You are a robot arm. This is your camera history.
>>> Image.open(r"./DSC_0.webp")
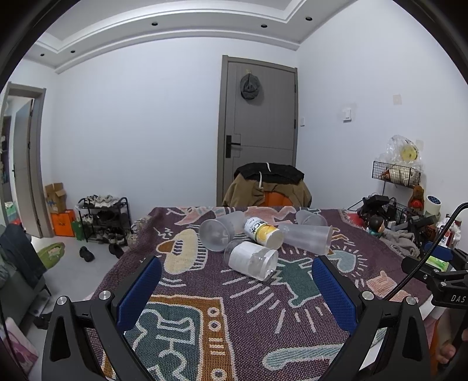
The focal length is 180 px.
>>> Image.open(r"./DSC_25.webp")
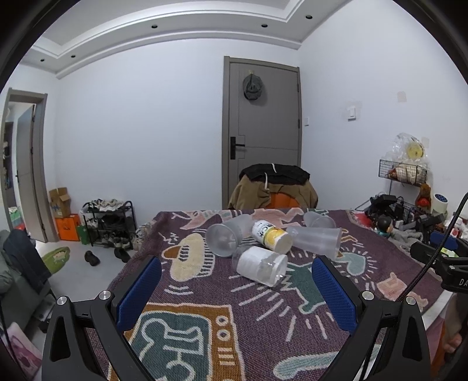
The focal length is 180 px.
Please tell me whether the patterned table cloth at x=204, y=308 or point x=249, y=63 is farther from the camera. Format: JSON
{"estimate": "point x=249, y=63"}

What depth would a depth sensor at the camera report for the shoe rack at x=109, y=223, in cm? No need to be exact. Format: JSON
{"estimate_cm": 160}

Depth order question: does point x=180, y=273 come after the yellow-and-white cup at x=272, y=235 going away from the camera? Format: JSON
{"estimate": false}

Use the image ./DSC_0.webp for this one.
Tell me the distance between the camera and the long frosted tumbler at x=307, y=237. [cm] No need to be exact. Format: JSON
{"estimate_cm": 43}

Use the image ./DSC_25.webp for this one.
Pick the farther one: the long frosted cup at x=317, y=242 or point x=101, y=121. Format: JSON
{"estimate": "point x=101, y=121"}

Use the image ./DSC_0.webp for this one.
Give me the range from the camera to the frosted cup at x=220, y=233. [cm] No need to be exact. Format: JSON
{"estimate_cm": 44}

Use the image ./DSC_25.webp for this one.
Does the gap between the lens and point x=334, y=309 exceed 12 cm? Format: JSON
{"estimate": false}

